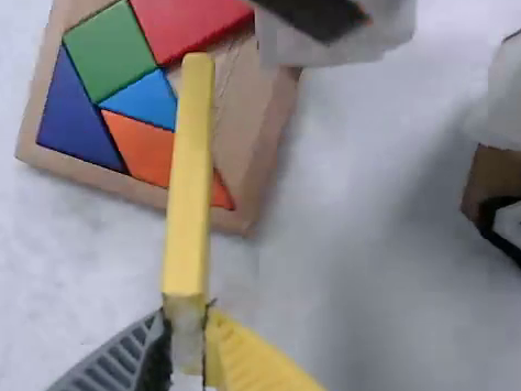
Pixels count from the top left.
If this photo were flipped upside down, would the orange triangle at <157, 152> appear above the red triangle at <180, 8>?
Yes
Would lifting the red triangle at <180, 8> straight up in the picture leave it on the left side of the image?
Yes
If someone said the dark blue triangle at <73, 117> is to the right of the red triangle at <180, 8> in this photo, would they be right?
No
Measuring x from the photo's centre, increasing to the right, is the light blue triangle at <143, 99>'s horizontal error positive or negative?
Negative
To centre the dark blue triangle at <73, 117> in the photo, should the camera be panned right or left?
Left
